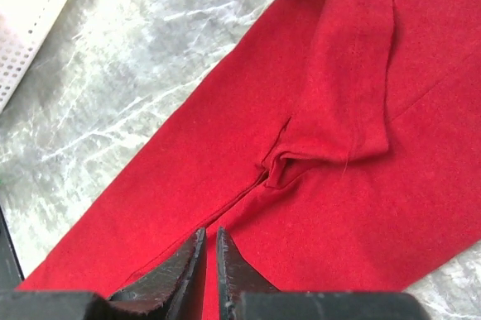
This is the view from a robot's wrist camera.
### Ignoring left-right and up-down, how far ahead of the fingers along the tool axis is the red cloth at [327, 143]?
4.0 in.

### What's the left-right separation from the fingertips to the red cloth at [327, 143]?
Right 3.2 in.

